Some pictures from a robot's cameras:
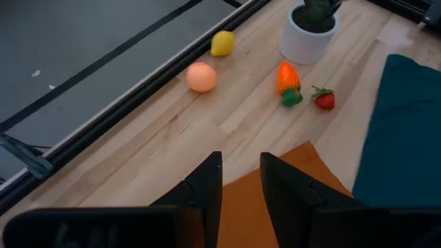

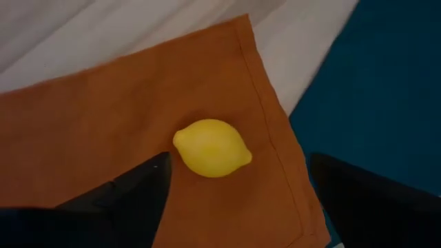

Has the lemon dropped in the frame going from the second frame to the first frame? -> No
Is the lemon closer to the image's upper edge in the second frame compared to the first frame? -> No
